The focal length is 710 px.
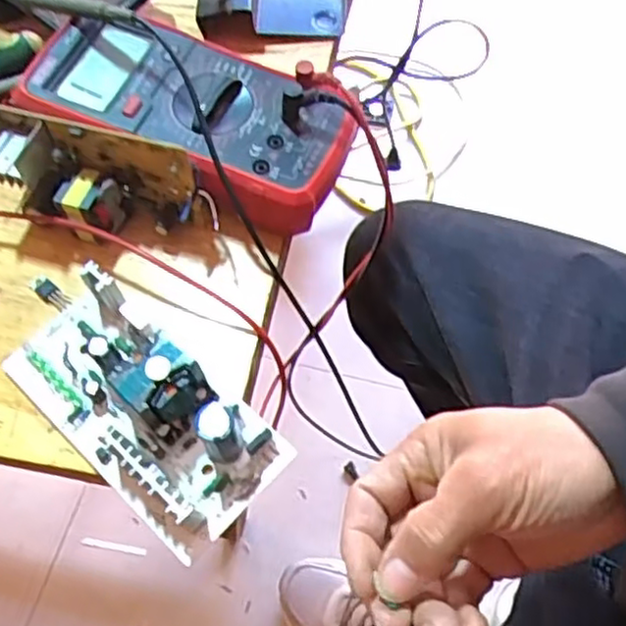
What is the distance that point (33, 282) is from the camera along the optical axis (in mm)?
395

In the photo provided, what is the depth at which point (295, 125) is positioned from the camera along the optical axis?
39.1 cm

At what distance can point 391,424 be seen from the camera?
925mm

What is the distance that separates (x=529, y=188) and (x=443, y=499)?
1.276 meters

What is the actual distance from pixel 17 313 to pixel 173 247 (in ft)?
0.301

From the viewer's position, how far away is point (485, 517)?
0.947 feet

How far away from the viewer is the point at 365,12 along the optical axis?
3.527 ft

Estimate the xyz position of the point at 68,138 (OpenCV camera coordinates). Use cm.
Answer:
(-12.9, -9.2, 37.4)

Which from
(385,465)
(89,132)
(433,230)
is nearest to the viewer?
(385,465)

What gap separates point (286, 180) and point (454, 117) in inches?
41.09

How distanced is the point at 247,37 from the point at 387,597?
35.1 cm

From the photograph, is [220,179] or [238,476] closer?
[238,476]

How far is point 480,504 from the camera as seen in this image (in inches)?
11.38

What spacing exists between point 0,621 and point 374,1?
37.98 inches

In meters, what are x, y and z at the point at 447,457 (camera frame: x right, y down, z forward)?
(0.061, 0.065, 0.319)

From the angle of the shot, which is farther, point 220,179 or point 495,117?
point 495,117

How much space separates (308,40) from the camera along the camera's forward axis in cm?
46.9

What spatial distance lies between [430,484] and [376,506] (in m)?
0.027

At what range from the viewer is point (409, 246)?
589mm

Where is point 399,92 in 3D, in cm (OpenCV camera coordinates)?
(14.2, -35.9, 116.4)

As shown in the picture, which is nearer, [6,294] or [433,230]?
[6,294]

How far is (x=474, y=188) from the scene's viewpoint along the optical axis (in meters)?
1.500

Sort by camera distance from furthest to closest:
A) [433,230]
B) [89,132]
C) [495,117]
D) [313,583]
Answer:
[495,117] > [313,583] > [433,230] > [89,132]
